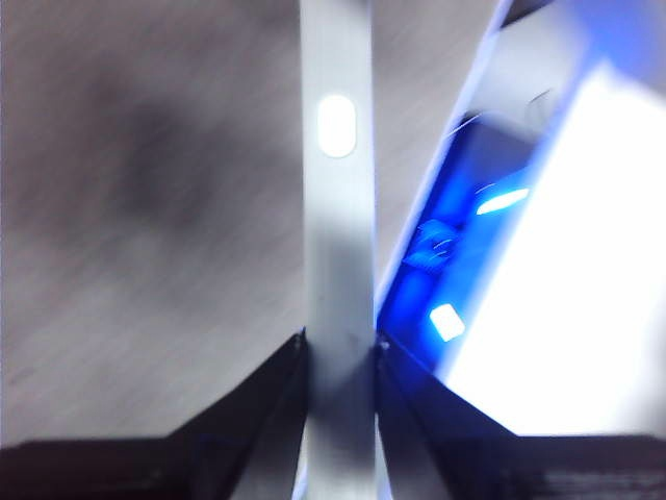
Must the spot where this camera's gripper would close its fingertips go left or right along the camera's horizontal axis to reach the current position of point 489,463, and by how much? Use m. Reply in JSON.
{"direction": "right", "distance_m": 0.016}

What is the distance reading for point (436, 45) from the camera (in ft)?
0.790

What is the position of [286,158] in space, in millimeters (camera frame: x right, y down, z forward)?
(-28, -47, 242)

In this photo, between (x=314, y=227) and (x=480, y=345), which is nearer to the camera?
(x=314, y=227)

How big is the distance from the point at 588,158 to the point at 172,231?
216 mm

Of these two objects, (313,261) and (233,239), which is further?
(233,239)

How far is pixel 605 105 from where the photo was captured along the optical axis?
0.790 ft

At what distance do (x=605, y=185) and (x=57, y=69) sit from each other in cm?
28.1

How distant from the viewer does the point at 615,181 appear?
0.244 m

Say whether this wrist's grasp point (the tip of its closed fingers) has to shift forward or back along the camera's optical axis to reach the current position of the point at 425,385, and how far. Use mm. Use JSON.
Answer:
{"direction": "back", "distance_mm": 26}

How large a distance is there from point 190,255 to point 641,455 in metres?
0.221

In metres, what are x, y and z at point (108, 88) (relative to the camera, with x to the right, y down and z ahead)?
(-0.115, -0.080, 0.235)

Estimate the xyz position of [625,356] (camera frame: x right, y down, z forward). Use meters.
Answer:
(0.152, 0.057, 0.253)

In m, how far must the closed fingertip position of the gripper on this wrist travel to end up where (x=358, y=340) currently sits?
0.012

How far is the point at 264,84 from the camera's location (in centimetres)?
23.8

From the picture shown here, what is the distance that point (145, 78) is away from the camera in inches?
9.26

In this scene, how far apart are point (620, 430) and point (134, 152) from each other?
0.293m

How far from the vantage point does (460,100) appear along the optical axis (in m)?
0.243

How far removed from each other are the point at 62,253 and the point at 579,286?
0.872 feet

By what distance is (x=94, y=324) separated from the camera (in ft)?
0.802

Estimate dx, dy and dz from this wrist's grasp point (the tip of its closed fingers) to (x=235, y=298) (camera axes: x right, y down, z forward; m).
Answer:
(-0.056, -0.005, 0.123)

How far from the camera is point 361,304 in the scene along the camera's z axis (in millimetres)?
114

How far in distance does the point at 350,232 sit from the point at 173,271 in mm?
158

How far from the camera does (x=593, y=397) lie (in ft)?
0.833
